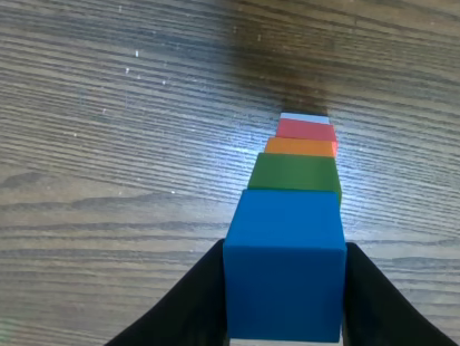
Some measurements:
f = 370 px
Right now, the plain blue cube seen at (285, 262) is 24 millimeters from the gripper tips.
